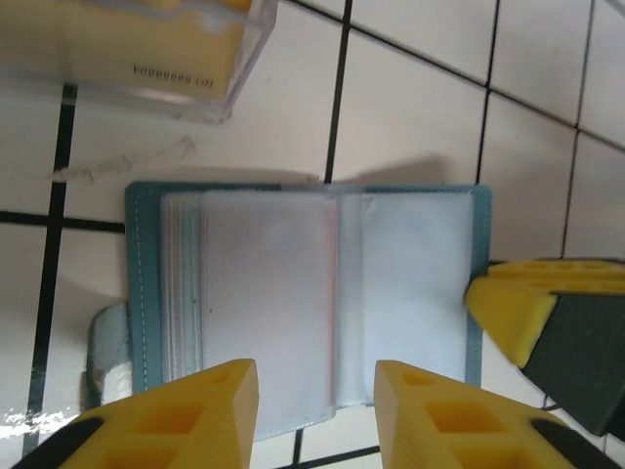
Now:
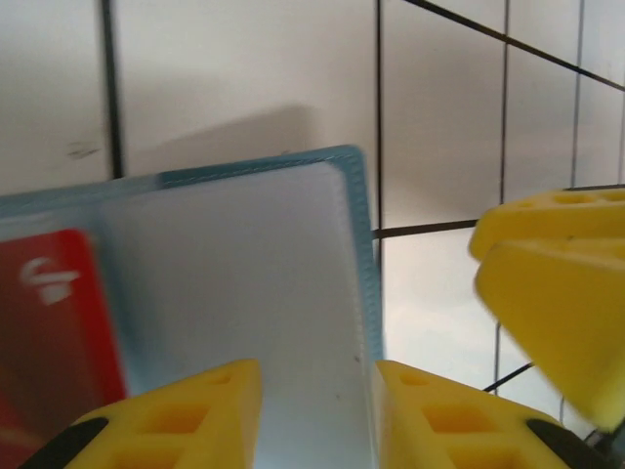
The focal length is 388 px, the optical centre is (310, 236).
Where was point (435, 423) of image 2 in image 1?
on the gripper
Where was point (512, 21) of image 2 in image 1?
[582, 116]
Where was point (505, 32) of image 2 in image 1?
[576, 124]
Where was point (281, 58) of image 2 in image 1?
[425, 128]
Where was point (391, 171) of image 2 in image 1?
hidden
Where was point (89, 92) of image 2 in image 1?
[325, 136]
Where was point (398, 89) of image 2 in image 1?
[494, 156]
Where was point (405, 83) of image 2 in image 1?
[499, 153]
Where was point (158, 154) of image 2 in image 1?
[351, 177]
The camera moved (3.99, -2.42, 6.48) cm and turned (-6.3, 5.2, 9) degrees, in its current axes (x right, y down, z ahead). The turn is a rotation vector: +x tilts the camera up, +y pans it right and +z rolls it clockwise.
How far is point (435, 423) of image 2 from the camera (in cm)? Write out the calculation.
In image 1: it moves with the camera, so can't triangulate
Depth ≈ 6.9 cm
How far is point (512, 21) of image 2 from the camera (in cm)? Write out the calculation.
In image 1: (582, 116)
Lens distortion: small
Without the rotation = (582, 116) rotated by (6.3, -5.2, -9) degrees = (519, 37)
Disparity in y = 37 - 21 = 16 px
Pixels from centre = 37 - 236 = -199 px
Depth = (focal length * move down - pixels from centre * move ahead) / disparity = (388 * (-2.42) - (-199) * 6.48) / 16 = (-938.96 - (-1289.52)) / 16 = 350.56 / 16 = 21.9 cm
